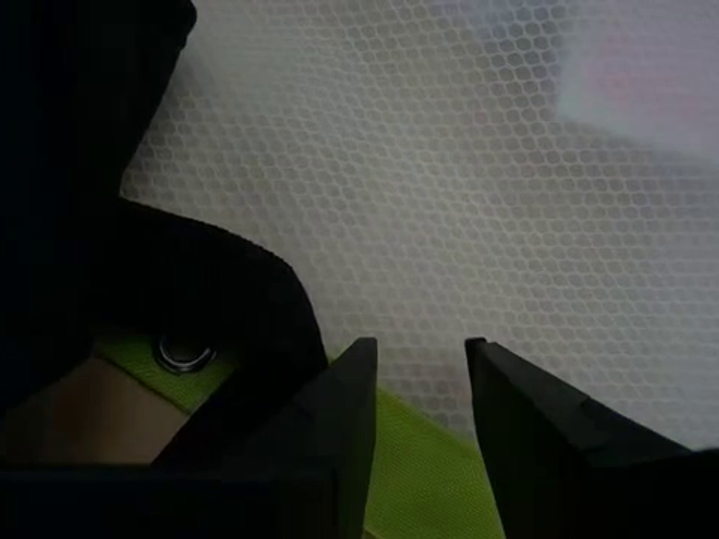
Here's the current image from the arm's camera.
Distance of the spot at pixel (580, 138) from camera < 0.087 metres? No.
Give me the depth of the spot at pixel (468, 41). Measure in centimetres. 16.0 centimetres.
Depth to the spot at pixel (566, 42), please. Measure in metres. 0.165 metres.
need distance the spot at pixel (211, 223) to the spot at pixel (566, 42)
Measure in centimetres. 13.4 centimetres.
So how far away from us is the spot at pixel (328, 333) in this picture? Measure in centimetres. 11.9 centimetres.
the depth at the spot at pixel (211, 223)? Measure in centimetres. 12.4 centimetres.
